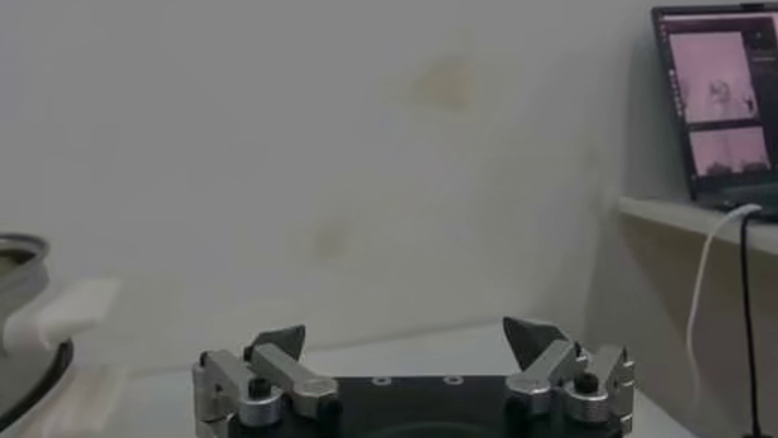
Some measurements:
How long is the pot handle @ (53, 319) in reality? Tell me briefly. About 7.0 cm.
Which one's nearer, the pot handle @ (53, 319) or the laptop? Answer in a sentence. The pot handle is nearer the lens.
